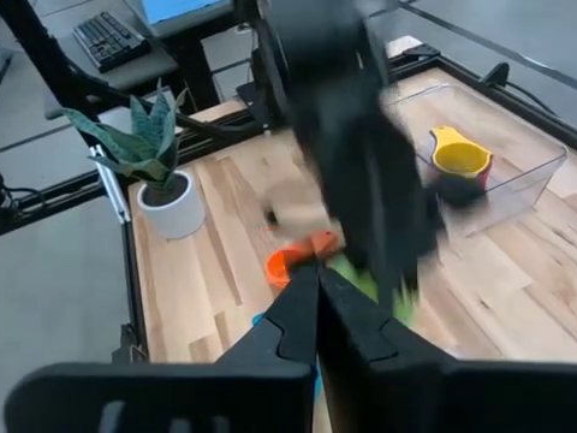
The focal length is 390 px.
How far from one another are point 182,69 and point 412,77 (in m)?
0.602

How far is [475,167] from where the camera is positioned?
574 mm

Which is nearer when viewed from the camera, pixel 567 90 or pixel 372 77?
pixel 372 77

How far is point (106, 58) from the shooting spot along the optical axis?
3.463ft

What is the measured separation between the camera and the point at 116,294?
1.718 metres

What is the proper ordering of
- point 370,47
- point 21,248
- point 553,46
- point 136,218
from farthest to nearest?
point 553,46 → point 21,248 → point 136,218 → point 370,47

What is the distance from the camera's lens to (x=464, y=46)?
2696 mm

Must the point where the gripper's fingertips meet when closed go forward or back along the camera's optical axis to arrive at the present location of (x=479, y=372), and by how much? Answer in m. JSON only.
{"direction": "back", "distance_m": 0.075}

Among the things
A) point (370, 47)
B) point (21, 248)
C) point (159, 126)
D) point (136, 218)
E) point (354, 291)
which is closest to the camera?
point (354, 291)

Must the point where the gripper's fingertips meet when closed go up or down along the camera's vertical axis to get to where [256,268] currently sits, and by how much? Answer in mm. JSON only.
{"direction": "down", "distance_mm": 59}

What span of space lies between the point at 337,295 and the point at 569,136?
73.4cm

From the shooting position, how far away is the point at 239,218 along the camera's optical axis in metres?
0.667

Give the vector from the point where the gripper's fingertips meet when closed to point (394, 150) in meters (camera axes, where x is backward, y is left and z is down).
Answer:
(-0.130, -0.057, -0.059)

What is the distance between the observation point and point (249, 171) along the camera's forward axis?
752mm

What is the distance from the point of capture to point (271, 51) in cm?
27.3

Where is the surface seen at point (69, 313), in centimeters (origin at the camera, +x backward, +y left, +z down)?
(-168.9, 97.1, 42.8)

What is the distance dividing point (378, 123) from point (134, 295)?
19.45 inches

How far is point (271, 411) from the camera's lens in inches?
1.36

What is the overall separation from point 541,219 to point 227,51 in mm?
2982

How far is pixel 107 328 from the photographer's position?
1600 mm

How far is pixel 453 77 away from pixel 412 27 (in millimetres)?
2545

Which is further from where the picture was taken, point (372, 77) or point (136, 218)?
point (136, 218)

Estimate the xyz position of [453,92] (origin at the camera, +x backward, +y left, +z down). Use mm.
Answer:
(-813, -340, -256)

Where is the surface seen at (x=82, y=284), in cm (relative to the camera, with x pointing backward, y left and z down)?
(-179.1, 96.5, 31.8)

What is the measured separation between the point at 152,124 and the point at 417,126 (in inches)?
19.07

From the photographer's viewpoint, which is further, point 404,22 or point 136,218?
point 404,22

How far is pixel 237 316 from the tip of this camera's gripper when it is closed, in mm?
449
